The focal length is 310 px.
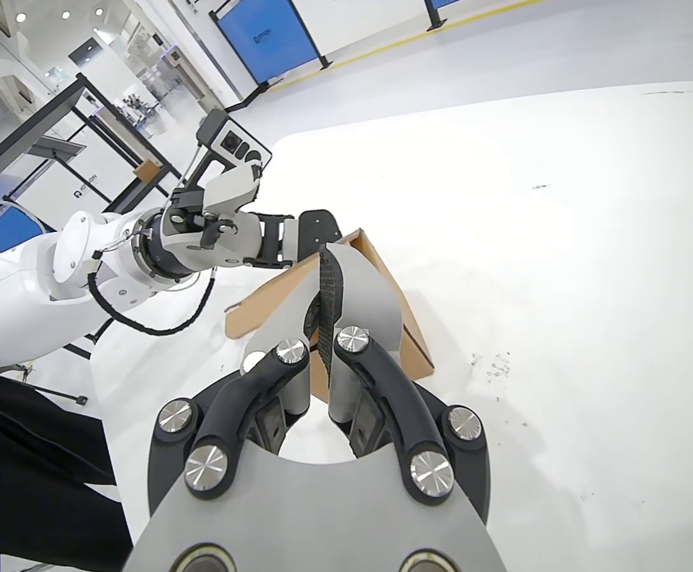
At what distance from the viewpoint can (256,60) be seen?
345.3cm

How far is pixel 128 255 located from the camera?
0.249 m

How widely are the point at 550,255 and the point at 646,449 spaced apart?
0.416ft

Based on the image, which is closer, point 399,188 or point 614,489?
point 614,489

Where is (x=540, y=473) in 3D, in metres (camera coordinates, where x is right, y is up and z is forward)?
(0.100, -0.098, 0.164)

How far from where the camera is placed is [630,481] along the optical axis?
0.145 meters

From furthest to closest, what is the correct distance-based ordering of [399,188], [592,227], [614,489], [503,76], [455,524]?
[503,76] > [399,188] > [592,227] > [614,489] > [455,524]

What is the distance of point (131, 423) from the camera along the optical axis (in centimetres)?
36.2

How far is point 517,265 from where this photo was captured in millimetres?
233

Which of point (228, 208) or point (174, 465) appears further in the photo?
point (228, 208)

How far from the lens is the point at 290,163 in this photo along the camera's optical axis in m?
0.544

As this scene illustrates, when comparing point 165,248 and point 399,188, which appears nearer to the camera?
point 165,248

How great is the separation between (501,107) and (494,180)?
125 mm

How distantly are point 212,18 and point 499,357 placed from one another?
182.95 inches

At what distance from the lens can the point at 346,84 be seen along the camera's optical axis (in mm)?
2596

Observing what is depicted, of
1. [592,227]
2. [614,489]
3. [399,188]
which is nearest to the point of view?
[614,489]

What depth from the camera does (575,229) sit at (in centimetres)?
22.5

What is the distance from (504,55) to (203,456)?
2314 mm

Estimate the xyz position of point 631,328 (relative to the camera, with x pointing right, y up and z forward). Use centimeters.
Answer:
(16.4, -2.6, 17.7)

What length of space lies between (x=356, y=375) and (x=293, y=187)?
1.478 ft

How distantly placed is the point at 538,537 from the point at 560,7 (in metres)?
2.651

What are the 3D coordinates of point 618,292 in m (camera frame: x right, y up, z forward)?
(0.169, -0.005, 0.190)

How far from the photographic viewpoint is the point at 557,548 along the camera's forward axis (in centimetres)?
14.5
